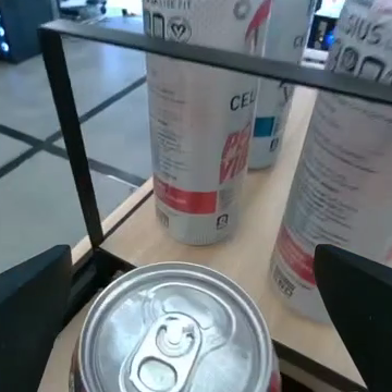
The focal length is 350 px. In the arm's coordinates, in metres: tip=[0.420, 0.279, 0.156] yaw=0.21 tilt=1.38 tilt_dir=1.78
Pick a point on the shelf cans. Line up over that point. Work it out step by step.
Shelf cans: pixel (193, 120)
Going straight down, the gripper lands at: (193, 283)
Gap right in the picture: about 0.006 m
Gap up in the picture: about 0.080 m
Picture right, in the arm's axes = (cos(yaw), sin(yaw)) = (cos(0.21), sin(0.21)) = (0.978, 0.208)
Picture up, in the arm's axes = (-sin(yaw), cos(yaw)) = (-0.208, 0.978)
Move = gap right * picture right + gap up * picture up = 0.006 * (0.978, 0.208) + 0.080 * (-0.208, 0.978) = (-0.011, 0.079) m
Goal = tip + move = (0.420, 0.279) + (-0.011, 0.079) = (0.409, 0.358) m
Distance to move = sqrt((-0.011)^2 + 0.079^2) = 0.080 m
Lined up already (within 0.02 m)? 0.080 >= 0.02, so no
